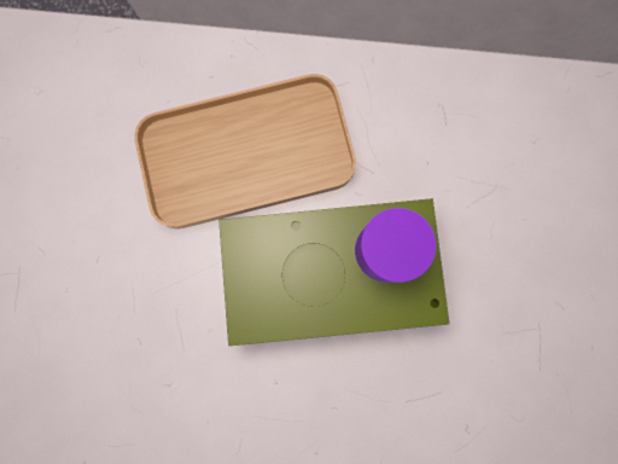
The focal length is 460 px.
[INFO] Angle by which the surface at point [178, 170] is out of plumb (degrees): 90
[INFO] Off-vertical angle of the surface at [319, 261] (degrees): 90
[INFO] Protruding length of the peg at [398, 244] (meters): 0.046
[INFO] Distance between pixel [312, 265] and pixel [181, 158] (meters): 0.136
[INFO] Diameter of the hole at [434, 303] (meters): 0.006
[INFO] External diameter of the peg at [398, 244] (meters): 0.043
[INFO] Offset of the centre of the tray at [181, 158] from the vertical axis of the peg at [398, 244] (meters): 0.129
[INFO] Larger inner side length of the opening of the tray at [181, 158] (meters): 0.154
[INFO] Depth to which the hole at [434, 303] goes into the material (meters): 0.012
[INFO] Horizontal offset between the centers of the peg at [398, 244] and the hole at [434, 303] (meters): 0.047
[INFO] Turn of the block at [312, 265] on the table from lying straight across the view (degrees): 6
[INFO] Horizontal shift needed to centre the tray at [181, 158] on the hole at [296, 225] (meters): 0.074
